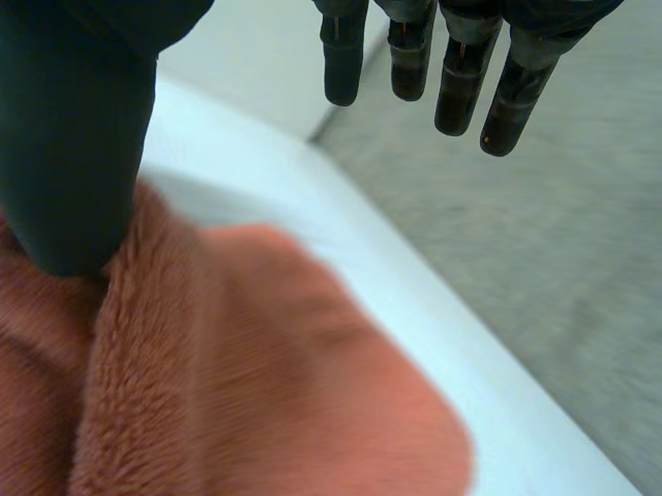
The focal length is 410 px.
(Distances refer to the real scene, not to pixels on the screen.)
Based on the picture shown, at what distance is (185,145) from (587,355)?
0.591 metres

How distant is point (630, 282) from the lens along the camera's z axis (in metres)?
0.508

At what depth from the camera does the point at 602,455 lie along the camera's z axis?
0.494 m

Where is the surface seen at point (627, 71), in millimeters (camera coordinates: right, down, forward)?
(398, -230, 536)

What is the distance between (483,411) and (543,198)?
328mm

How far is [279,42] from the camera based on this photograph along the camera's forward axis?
70.1 centimetres

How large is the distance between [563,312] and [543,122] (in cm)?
27.7

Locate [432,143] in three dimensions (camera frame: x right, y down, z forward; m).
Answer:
(0.184, -0.177, 0.710)

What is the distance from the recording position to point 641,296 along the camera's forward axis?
499 mm

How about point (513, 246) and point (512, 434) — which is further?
point (513, 246)

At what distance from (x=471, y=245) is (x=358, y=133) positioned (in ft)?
1.083

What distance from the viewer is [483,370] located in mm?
489

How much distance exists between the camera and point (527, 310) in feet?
1.905

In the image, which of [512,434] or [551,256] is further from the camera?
[551,256]

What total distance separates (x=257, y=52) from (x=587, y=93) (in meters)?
0.513

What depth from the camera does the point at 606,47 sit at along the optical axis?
554 mm

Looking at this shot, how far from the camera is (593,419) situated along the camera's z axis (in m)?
0.515

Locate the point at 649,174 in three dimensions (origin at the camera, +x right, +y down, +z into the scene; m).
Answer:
(0.406, -0.089, 0.509)

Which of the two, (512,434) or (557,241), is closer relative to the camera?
(512,434)

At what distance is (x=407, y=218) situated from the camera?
0.724 m

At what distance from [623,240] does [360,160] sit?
0.457 metres
